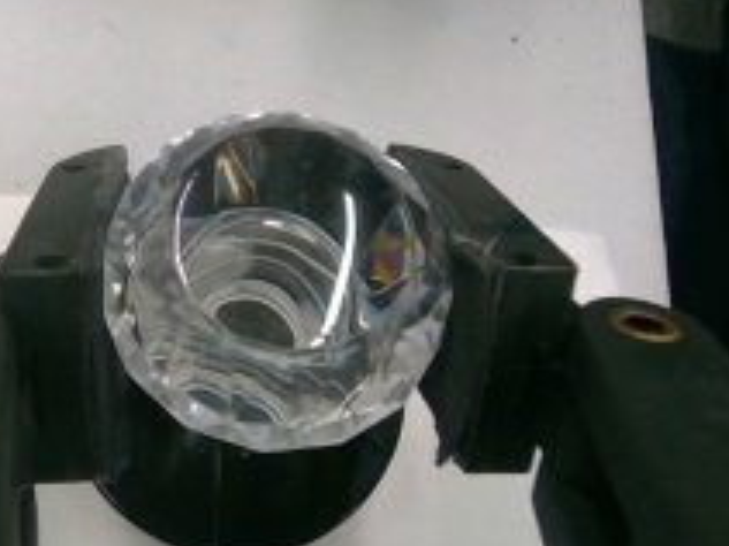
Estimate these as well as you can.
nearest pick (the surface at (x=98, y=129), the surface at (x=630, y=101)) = surface at (x=98, y=129)
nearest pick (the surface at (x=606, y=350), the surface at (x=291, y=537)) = surface at (x=606, y=350)
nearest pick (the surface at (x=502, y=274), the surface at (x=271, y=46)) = surface at (x=502, y=274)
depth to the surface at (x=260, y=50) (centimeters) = 16.7
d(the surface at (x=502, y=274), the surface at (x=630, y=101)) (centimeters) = 12.8
